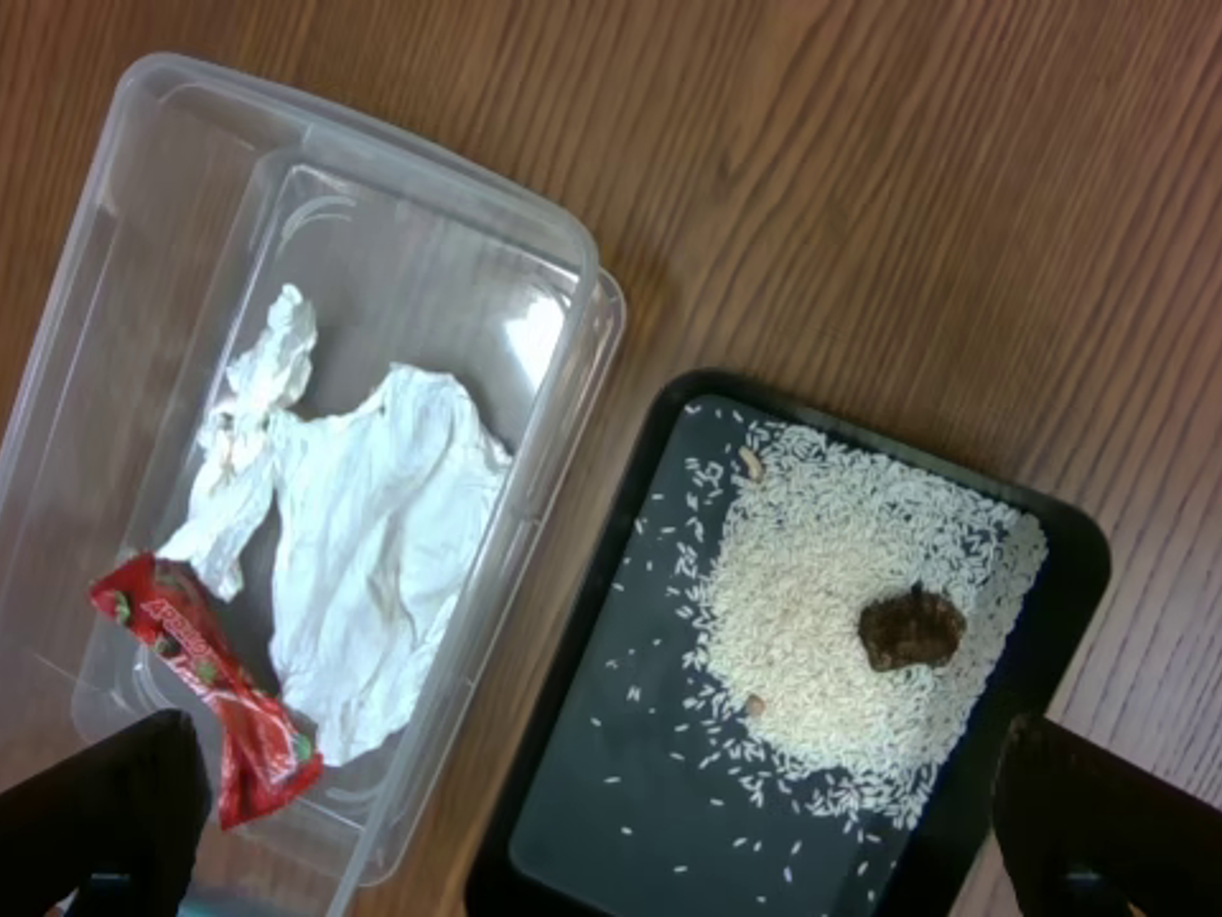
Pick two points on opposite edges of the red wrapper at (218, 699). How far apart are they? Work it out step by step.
Physical span ≈ 13.6 cm
Endpoints: (136, 556), (280, 808)
Span in pixels = √((280 − 136)² + (808 − 556)²) = 290 px
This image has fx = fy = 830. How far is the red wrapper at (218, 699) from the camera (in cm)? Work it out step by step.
Depth = focal length × physical span ÷ span in pixels = 830 × 13.6 ÷ 290 = 38.9 cm
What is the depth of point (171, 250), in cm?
35.6
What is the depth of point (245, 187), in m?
0.383
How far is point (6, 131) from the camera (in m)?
0.423
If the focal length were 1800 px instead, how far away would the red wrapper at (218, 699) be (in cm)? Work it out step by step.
Depth = focal length × physical span ÷ span in pixels = 1800 × 13.6 ÷ 290 = 84.4 cm
